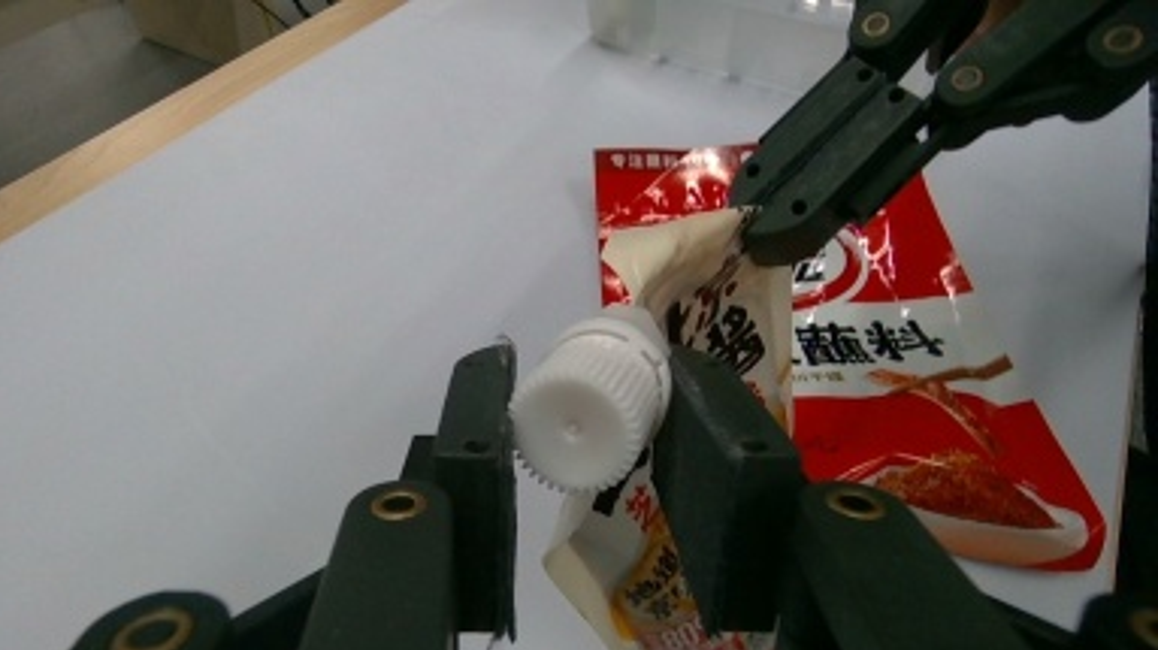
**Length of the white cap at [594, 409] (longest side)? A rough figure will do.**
3 centimeters.

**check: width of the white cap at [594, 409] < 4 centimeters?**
Yes.

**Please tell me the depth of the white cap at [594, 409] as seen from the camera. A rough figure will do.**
9 centimeters.

